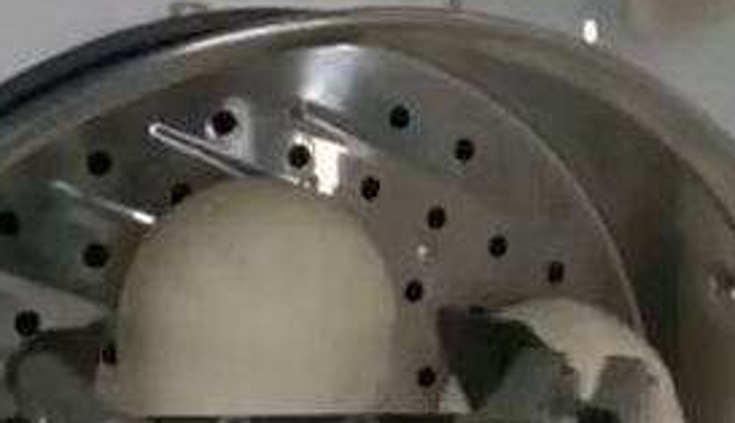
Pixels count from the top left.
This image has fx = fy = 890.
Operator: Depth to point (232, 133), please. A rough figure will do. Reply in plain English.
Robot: Approximately 24 cm.
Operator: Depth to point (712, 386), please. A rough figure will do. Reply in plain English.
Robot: Approximately 30 cm.
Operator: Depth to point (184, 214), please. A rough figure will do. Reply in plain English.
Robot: Approximately 23 cm.
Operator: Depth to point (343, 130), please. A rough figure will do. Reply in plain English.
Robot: Approximately 25 cm.
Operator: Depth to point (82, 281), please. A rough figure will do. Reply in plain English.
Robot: Approximately 23 cm.
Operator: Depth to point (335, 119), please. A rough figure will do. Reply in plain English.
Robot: Approximately 25 cm.
